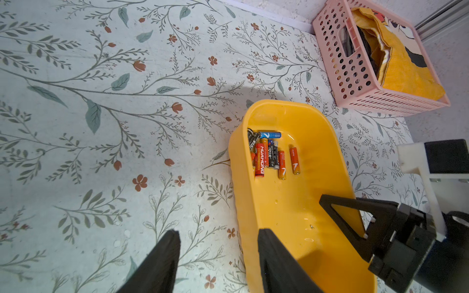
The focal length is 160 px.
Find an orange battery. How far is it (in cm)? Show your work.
Position in the image: (293, 153)
Endpoints: (293, 147), (297, 174)
Size in the image = sqrt((297 - 293)**2 + (174 - 147)**2) = 27 px
Actual size ~ 4.2 cm
Distance = focal length * actual size / size in the image = 160 * 4.2 / 27 = 24.9 cm
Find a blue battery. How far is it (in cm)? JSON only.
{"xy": [264, 134], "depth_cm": 25.8}
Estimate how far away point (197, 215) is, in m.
0.203
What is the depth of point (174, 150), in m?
0.215
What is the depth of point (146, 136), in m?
0.207
